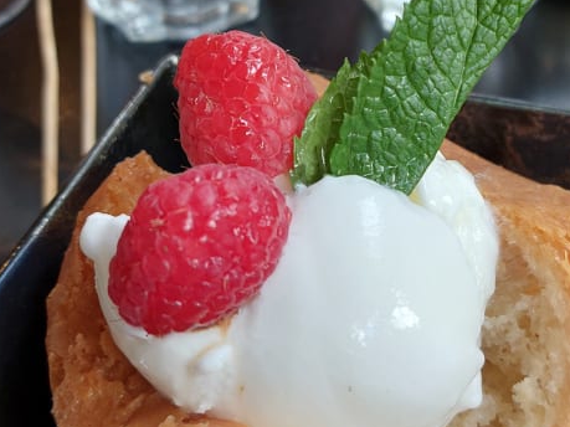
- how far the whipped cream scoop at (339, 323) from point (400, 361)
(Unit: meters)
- Estimated: 0.010 m.
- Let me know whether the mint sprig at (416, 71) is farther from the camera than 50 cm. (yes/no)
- No
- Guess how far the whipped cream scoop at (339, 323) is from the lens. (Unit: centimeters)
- 19.1 cm.
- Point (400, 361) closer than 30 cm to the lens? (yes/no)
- Yes
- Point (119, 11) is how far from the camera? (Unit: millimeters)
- That's 351 mm.
